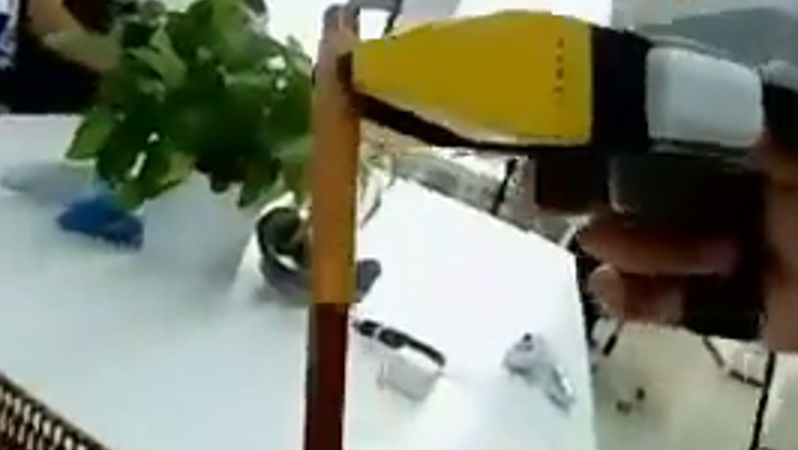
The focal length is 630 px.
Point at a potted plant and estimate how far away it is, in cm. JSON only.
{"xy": [199, 124], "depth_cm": 64.0}
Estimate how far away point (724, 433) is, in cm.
276.4
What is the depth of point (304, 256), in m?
0.80
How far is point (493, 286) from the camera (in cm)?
114.5
